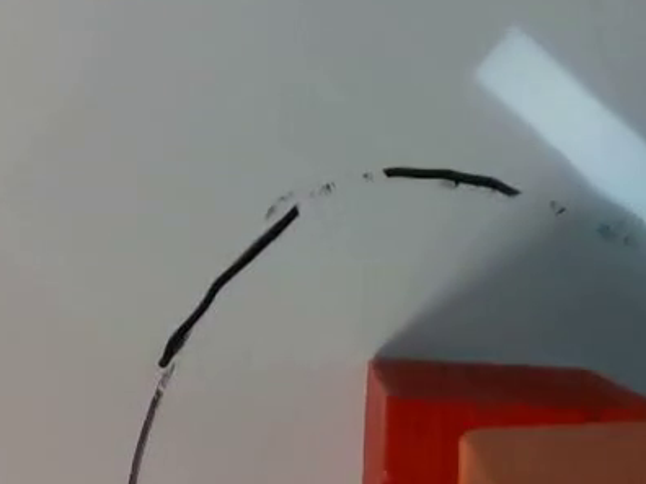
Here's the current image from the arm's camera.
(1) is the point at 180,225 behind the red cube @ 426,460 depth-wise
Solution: Yes.
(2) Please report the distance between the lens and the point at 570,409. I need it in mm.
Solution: Roughly 169 mm.
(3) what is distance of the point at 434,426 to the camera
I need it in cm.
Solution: 16.7 cm or so.
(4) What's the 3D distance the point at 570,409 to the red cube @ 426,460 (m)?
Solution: Straight line: 0.026 m.
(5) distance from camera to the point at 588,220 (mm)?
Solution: Somewhere near 223 mm.
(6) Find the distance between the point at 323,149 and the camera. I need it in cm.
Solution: Around 22.3 cm.
